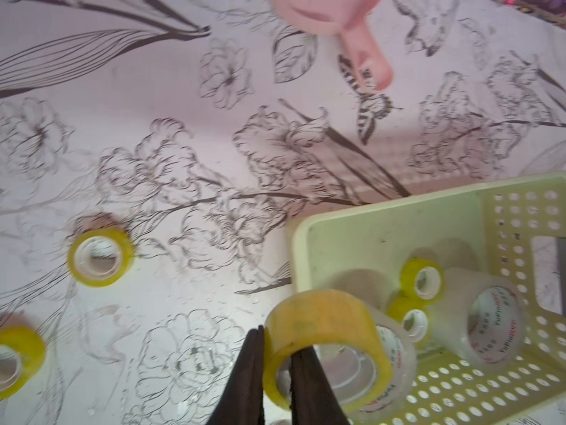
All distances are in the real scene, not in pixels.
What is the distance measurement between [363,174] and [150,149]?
0.22m

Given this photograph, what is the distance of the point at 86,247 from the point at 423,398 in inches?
14.23

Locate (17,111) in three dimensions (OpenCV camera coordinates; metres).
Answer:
(-0.225, -0.081, 0.195)

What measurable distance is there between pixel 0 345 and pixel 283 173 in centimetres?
27.2

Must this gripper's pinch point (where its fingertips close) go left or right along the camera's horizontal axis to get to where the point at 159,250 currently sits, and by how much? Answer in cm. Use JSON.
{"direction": "left", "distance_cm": 11.7}

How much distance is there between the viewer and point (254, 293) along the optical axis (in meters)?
0.25

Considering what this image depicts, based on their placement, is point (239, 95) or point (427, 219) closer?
point (239, 95)

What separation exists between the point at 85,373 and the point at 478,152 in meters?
0.49

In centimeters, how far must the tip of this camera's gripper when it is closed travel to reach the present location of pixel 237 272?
15.5

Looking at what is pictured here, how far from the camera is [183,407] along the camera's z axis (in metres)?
0.24

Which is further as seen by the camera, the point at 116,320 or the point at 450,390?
the point at 450,390

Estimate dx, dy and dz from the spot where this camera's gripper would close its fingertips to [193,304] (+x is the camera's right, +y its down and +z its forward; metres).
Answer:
(-0.087, 0.036, 0.139)

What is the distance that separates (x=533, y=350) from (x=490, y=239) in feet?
0.39

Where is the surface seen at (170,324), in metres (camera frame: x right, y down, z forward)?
(-0.109, 0.101, 0.231)

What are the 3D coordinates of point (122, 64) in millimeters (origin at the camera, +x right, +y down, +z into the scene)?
(-146, -126, 212)

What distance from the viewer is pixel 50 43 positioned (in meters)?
0.20

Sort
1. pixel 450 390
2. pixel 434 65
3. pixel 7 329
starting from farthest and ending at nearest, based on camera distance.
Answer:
pixel 434 65 → pixel 450 390 → pixel 7 329

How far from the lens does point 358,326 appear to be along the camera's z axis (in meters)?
0.08

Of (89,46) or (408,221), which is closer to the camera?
(89,46)

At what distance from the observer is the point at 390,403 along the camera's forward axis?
23.6 centimetres

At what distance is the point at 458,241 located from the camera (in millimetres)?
308

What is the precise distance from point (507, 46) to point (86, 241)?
0.53 metres

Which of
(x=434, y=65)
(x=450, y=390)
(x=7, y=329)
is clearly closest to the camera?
(x=7, y=329)

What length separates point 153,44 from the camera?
217mm

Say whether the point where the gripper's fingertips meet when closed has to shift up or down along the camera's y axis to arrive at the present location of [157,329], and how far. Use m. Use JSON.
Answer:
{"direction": "down", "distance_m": 0.056}

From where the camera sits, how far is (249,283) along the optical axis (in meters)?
0.25

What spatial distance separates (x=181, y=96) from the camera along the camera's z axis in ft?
0.74
